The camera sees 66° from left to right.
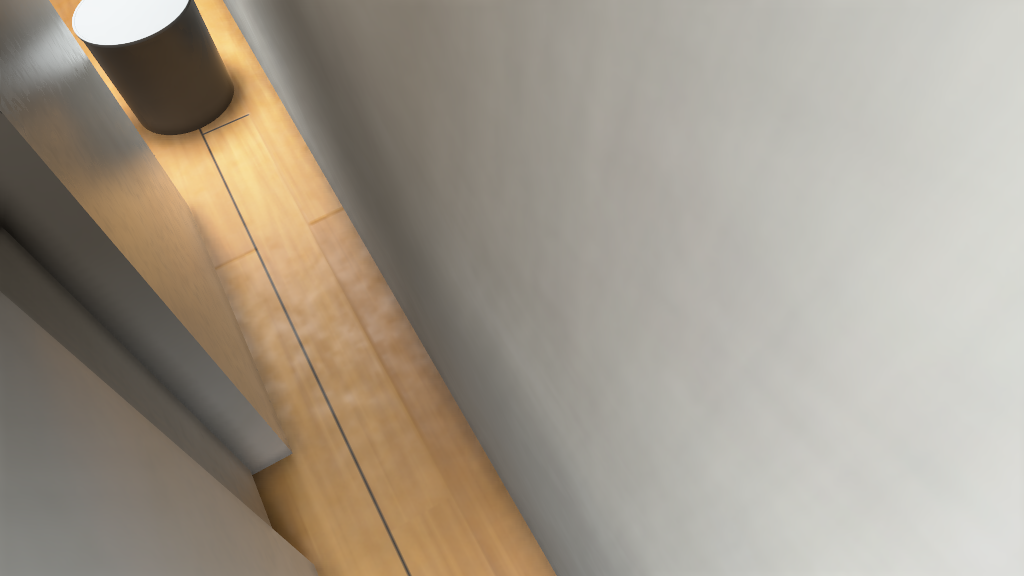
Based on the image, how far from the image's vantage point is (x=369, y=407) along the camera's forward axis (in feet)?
5.100

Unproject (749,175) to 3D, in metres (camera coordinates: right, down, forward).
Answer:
(0.067, -0.032, 0.222)

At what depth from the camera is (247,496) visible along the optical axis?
1.354m

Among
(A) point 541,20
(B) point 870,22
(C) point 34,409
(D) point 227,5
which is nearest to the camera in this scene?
(B) point 870,22

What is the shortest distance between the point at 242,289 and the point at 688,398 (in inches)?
61.17

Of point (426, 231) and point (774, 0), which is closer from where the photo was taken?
point (774, 0)

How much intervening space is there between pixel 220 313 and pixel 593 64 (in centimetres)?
138.3

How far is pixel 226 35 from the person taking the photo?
2.266 metres

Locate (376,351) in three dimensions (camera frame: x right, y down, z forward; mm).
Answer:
(-280, 131, 1625)

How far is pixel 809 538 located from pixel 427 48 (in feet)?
1.112

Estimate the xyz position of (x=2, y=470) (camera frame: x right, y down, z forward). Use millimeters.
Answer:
(-338, 121, 522)

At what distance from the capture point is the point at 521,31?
0.325 meters

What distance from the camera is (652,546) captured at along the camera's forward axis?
0.560 m

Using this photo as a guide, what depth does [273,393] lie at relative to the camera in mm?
1593

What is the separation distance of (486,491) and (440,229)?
81.5 cm

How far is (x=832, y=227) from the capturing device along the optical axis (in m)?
0.199

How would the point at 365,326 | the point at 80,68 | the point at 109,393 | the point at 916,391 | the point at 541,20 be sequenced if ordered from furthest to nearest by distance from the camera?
the point at 365,326 → the point at 80,68 → the point at 109,393 → the point at 541,20 → the point at 916,391

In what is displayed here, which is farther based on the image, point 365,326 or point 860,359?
point 365,326

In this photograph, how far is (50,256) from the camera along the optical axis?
92.9 centimetres

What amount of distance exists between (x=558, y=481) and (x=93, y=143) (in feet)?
2.787

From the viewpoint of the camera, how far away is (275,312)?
1.705 m

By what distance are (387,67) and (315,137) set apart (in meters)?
1.051

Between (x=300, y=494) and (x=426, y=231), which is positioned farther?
(x=300, y=494)
